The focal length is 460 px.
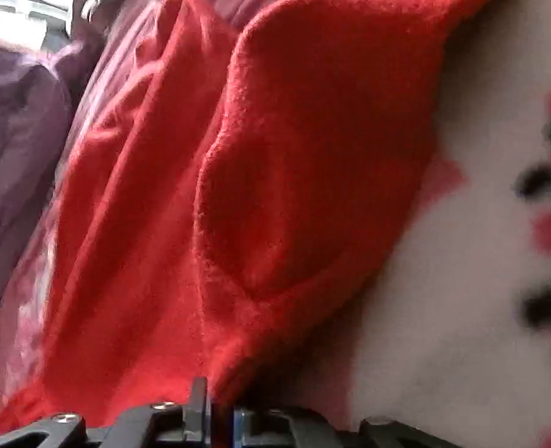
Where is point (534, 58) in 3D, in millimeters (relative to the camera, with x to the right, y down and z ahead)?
(71, -46, 104)

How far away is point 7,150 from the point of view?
2.312 ft

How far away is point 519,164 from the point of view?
0.328 ft

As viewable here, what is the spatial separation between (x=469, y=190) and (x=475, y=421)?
0.186 ft

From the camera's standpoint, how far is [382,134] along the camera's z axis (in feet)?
0.38

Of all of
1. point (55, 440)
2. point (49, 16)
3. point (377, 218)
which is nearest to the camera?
point (55, 440)

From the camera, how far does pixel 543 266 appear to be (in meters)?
0.09

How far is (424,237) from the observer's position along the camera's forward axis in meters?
0.12

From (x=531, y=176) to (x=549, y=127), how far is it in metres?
0.01

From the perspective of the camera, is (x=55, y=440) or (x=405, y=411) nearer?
(x=55, y=440)

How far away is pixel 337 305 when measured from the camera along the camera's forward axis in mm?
113

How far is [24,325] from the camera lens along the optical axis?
0.47m

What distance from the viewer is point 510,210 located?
0.10 meters

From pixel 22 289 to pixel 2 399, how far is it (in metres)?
0.16

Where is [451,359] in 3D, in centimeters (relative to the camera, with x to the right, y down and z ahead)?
(4.1, 3.0, 9.6)

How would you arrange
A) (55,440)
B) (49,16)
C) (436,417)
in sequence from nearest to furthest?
(55,440), (436,417), (49,16)

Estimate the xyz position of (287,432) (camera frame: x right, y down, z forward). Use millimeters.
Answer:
(3, 42, 87)

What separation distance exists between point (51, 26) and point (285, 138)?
3069 millimetres

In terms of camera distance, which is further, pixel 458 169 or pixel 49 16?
pixel 49 16

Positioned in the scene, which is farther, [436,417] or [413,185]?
[413,185]

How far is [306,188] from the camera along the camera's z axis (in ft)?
0.37

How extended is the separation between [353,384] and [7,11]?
3.14 meters

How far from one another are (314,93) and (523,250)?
64 millimetres
